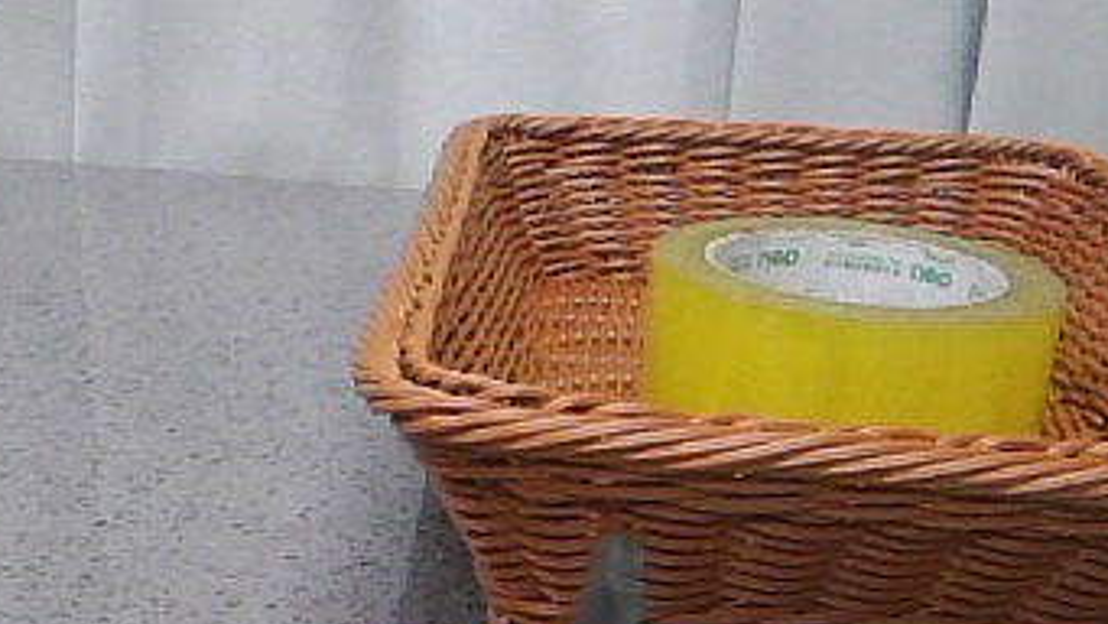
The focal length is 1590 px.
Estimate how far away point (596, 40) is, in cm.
76.1
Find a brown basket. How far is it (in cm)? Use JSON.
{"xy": [934, 515], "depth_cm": 30.4}
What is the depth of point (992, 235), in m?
0.602
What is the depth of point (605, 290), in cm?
59.4
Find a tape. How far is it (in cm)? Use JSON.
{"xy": [859, 323], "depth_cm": 38.0}
